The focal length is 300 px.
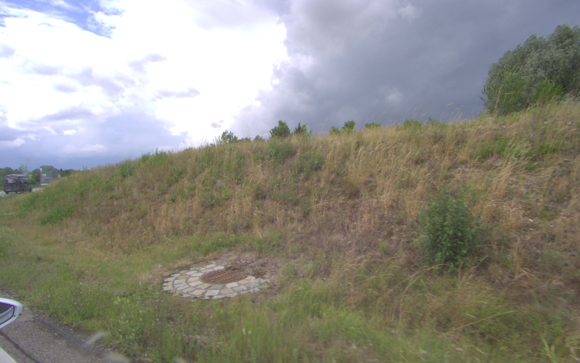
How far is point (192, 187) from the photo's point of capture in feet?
34.1

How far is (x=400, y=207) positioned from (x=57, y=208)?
50.3 feet

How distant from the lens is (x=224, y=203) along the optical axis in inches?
342

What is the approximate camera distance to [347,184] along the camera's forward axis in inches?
287

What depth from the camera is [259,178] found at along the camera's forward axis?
29.6 ft

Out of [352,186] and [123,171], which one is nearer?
[352,186]

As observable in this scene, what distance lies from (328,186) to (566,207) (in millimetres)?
4551

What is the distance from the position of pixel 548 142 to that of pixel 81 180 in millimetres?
24037

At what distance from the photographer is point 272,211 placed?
24.7ft

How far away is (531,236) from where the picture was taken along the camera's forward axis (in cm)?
479

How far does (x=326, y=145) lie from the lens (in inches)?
383

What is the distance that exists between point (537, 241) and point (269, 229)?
484cm

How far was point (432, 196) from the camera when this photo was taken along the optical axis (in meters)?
6.22

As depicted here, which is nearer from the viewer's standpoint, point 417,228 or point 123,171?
point 417,228

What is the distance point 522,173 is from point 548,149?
0.77 m

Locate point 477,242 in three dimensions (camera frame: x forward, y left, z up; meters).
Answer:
(4.55, -2.83, -0.89)

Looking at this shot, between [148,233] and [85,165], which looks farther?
[85,165]

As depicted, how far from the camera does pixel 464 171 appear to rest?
6.49m

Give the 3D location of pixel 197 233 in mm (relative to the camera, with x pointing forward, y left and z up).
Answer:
(7675, 2339, -1262)

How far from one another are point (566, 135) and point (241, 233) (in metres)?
7.33

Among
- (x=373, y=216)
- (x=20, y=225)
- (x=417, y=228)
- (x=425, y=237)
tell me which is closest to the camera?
(x=425, y=237)

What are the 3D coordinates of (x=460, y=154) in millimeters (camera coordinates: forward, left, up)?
(7105, -4003, 618)

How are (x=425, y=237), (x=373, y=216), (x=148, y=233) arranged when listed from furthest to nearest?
(x=148, y=233)
(x=373, y=216)
(x=425, y=237)
